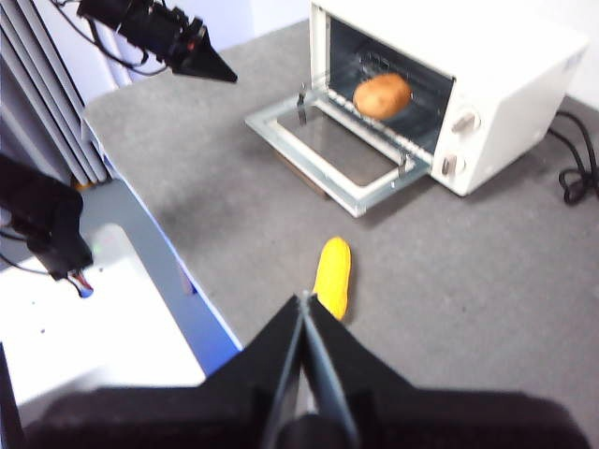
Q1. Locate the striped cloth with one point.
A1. I can't see the striped cloth here.

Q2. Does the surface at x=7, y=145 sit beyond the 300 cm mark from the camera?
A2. no

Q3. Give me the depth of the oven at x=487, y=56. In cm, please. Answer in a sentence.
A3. I'd say 54.4 cm.

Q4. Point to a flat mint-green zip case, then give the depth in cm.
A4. I can't find the flat mint-green zip case in this picture.

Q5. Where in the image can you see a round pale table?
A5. I don't see the round pale table anywhere in the frame.

